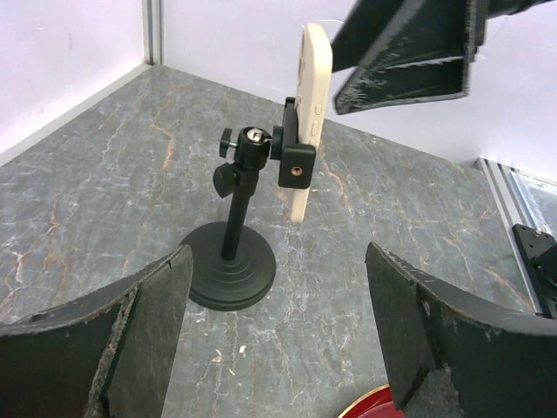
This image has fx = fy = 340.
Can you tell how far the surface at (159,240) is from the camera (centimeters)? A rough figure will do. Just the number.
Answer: 39
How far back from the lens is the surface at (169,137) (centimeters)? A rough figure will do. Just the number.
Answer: 53
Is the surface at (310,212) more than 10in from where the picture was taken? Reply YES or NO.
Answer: YES
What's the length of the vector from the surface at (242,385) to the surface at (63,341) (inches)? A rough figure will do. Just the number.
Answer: 11
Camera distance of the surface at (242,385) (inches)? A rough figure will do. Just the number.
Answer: 12
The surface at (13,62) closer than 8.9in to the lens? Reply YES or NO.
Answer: NO
